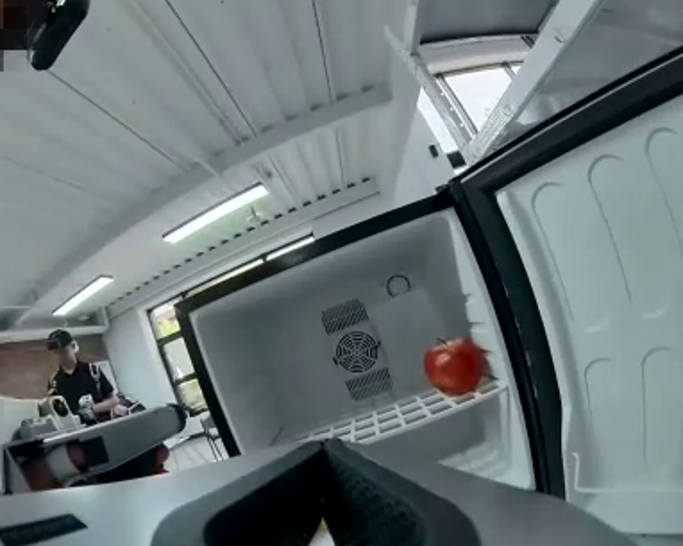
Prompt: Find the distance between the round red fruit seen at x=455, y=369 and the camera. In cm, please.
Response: The camera is 32.5 cm from the round red fruit seen at x=455, y=369.

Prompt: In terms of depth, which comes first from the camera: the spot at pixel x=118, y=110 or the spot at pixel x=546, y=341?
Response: The spot at pixel x=546, y=341, I think.

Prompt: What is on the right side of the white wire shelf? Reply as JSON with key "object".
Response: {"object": "red apple-like fruit"}

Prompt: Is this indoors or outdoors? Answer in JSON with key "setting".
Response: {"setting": "indoors"}

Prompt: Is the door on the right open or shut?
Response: The door on the right is open.

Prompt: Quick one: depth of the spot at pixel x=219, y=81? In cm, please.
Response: The camera is 153.5 cm from the spot at pixel x=219, y=81.

